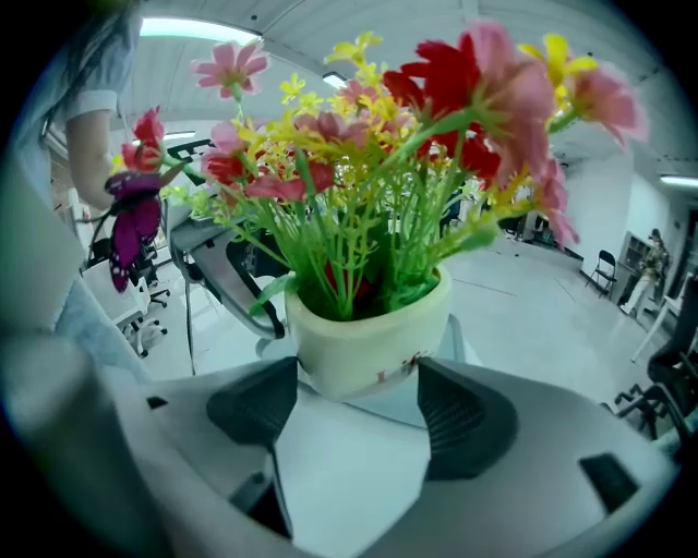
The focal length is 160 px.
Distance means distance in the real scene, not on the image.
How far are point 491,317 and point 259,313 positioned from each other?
177.0 centimetres

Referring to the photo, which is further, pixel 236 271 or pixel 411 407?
pixel 411 407

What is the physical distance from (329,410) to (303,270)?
20.2cm

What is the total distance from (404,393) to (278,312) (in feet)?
1.019

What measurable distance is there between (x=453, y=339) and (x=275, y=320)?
31.0cm

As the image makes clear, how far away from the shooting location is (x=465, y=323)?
1.210 meters

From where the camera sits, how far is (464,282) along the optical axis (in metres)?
1.771

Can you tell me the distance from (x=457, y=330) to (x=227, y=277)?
0.370 m

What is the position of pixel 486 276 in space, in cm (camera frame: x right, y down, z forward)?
(180.5, 0.9, 189.6)

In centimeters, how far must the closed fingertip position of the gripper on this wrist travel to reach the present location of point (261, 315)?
6.6

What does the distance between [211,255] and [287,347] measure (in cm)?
22.3

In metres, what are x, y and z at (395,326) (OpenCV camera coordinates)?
(0.018, 0.022, 0.070)

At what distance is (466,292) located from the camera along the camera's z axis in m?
1.591

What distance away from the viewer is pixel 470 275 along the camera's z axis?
1.932 m

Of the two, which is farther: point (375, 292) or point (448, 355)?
point (448, 355)

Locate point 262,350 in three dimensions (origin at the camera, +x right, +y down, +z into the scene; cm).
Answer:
(-16.4, 13.3, 25.6)

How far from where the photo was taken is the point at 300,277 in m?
0.089

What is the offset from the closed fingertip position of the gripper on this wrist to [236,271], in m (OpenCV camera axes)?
(-0.083, -0.056, 0.004)

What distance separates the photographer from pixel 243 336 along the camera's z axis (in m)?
0.290

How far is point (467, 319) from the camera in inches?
48.78

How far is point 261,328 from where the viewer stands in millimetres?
110

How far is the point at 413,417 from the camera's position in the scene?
0.537 ft

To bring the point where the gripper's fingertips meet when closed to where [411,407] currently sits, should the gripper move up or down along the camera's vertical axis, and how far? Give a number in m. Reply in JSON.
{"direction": "down", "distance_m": 0.120}

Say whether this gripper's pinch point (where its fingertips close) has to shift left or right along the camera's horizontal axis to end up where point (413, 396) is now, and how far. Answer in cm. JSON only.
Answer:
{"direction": "right", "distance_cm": 8.9}

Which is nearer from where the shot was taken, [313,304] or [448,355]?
[313,304]

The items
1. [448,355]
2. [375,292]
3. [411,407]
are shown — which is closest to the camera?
[375,292]

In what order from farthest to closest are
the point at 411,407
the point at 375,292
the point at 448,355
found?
the point at 448,355
the point at 411,407
the point at 375,292
